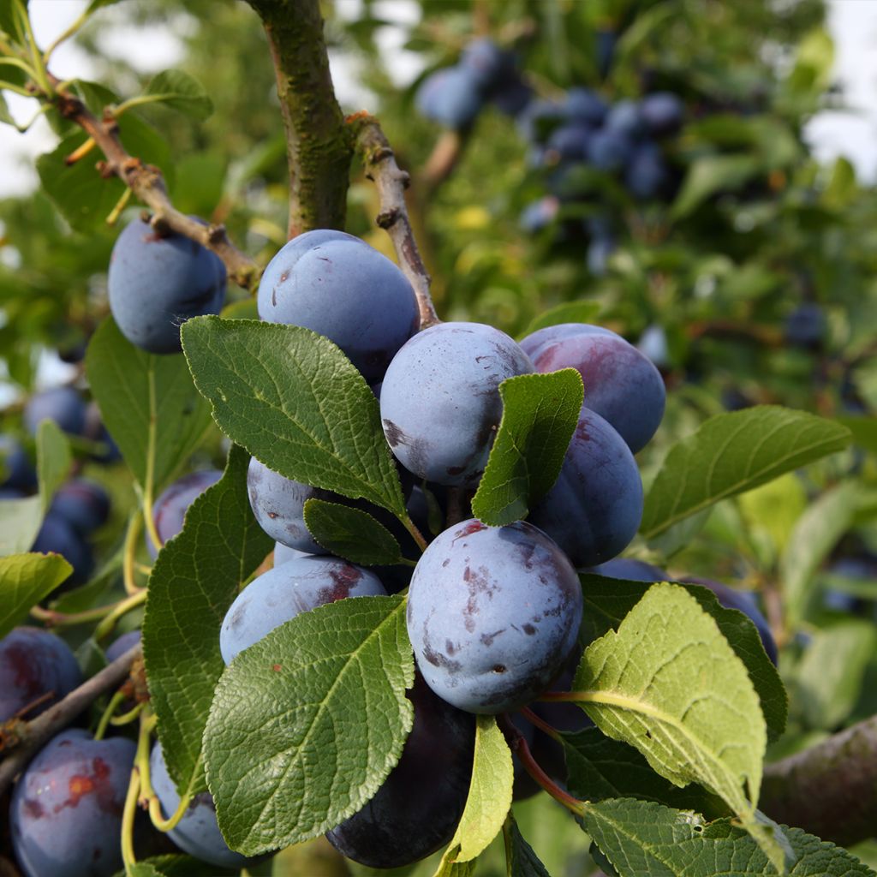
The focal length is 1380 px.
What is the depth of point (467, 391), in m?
0.280
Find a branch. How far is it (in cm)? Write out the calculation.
Pixel: (395, 208)
Edge pixels: (363, 113), (432, 324)
Apparent size = sqrt((432 - 363)^2 + (324 - 113)^2) = 222 px
True size: about 5.3 cm
Depth = focal length * true size / apparent size = 1380 * 5.3 / 222 = 32.9 cm
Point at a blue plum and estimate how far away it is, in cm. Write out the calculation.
Pixel: (415, 790)
Edge pixels: (372, 867), (460, 710)
Apparent size = sqrt((460 - 372)^2 + (867 - 710)^2) = 180 px
True size: about 3.8 cm
Depth = focal length * true size / apparent size = 1380 * 3.8 / 180 = 29.1 cm
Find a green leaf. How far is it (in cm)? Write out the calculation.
Pixel: (198, 612)
Edge pixels: (177, 786), (232, 446)
Apparent size = sqrt((232 - 177)^2 + (786 - 446)^2) = 344 px
True size: about 8.0 cm
Depth = focal length * true size / apparent size = 1380 * 8.0 / 344 = 32.1 cm
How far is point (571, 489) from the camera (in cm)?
29.8
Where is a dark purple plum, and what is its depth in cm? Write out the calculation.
Pixel: (493, 614)
Edge pixels: (477, 712), (507, 526)
Apparent size = sqrt((507 - 477)^2 + (712 - 526)^2) = 188 px
True size: about 3.7 cm
Depth = focal length * true size / apparent size = 1380 * 3.7 / 188 = 27.2 cm
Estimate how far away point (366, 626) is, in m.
0.288
